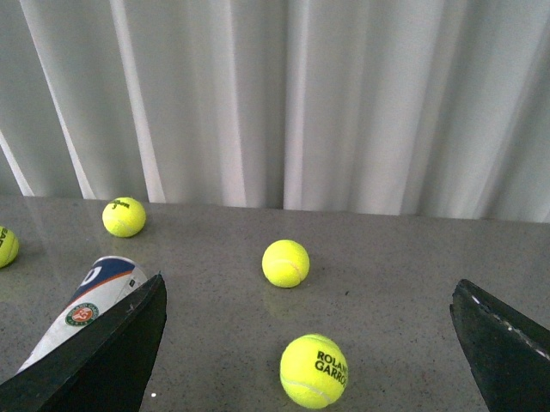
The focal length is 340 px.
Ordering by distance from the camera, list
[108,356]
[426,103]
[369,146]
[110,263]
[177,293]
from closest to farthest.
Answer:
[108,356] < [110,263] < [177,293] < [426,103] < [369,146]

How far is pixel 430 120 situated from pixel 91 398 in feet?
2.121

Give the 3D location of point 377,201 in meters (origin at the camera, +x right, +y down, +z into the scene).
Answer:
(0.203, -0.018, 0.679)

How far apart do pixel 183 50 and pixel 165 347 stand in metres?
0.454

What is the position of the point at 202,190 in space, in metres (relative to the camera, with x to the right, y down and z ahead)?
(-0.153, -0.042, 0.716)

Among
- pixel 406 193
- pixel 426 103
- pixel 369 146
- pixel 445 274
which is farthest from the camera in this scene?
pixel 406 193

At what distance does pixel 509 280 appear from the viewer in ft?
1.697

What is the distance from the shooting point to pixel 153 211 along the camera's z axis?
680 mm

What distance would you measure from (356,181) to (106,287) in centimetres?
48.2

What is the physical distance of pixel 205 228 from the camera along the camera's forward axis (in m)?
0.630

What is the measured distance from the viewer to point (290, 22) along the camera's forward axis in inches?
20.62

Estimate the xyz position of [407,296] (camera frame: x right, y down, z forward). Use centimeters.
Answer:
(18.8, 12.3, 48.4)

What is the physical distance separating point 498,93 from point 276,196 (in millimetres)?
427

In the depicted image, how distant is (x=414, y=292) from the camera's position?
491 mm

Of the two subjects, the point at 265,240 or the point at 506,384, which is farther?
the point at 265,240

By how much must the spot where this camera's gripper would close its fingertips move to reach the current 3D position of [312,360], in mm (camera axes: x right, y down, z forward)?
(27, 120, 222)

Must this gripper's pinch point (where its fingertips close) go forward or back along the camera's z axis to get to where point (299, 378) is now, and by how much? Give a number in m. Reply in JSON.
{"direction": "forward", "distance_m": 0.217}

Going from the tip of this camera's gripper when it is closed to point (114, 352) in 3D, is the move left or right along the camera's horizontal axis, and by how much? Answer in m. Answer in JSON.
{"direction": "left", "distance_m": 0.043}

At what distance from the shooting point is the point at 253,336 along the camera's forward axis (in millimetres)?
421

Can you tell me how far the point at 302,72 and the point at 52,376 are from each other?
1.812ft

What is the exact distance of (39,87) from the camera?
1.985 feet

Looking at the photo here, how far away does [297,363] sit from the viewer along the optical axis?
0.324 meters

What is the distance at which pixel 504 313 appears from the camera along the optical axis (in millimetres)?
81

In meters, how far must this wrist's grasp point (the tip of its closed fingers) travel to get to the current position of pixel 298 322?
0.363

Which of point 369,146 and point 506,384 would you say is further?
point 369,146

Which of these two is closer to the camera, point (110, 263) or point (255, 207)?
point (110, 263)

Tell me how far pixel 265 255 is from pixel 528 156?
52.9cm
